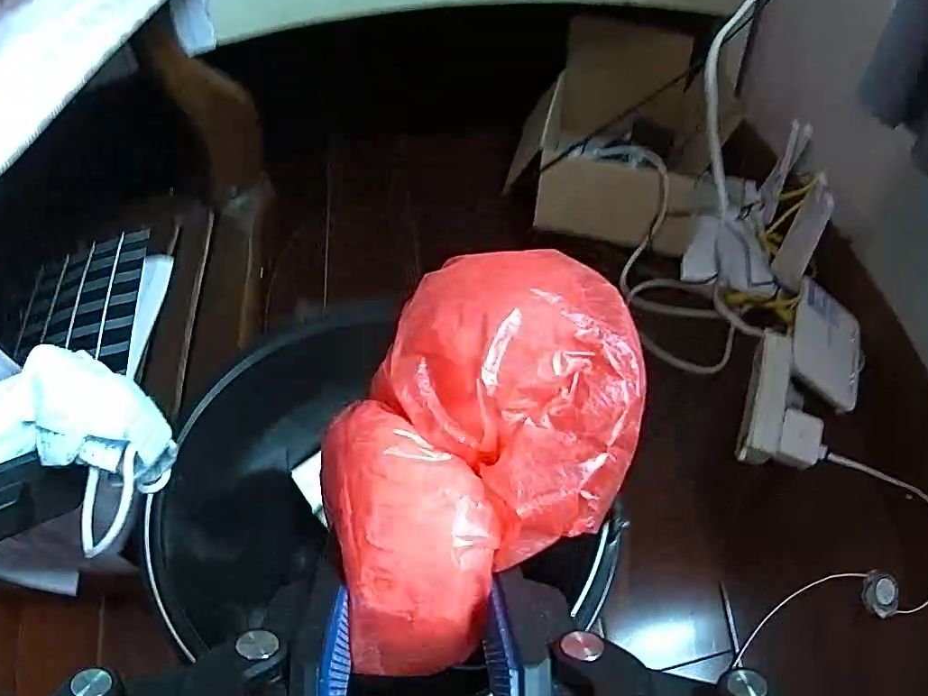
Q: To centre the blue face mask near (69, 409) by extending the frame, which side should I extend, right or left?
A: left
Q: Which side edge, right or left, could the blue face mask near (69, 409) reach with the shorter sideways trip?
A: left
